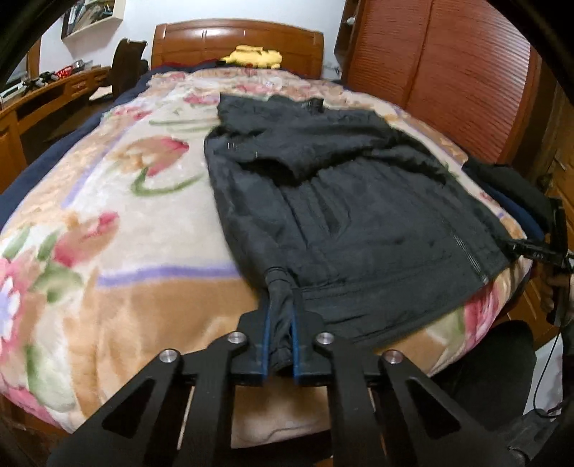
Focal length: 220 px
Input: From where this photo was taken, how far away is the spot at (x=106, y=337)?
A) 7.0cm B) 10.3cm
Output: B)
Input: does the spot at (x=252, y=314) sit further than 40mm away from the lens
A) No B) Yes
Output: B)
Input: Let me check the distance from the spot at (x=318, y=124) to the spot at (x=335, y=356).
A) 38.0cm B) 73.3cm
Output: A)
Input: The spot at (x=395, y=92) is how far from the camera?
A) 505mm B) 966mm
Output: B)
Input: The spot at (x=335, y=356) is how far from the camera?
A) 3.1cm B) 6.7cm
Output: B)
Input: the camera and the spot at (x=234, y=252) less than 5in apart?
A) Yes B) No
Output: B)
